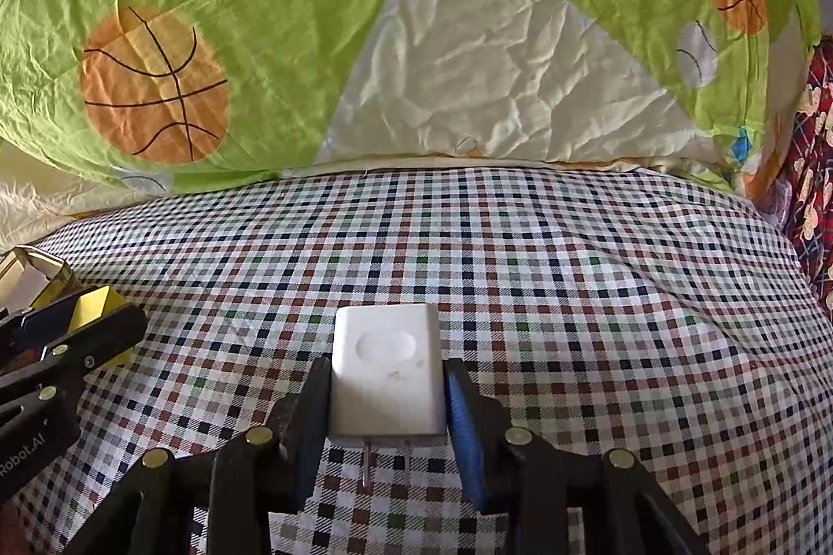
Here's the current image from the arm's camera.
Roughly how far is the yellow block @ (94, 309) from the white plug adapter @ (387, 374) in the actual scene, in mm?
Roughly 135 millimetres.
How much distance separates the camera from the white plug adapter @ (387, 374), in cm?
Roughly 10.7 centimetres.
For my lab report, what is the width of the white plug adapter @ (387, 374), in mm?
Roughly 35 millimetres.
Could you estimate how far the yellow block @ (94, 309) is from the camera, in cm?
Roughly 12.2 centimetres.
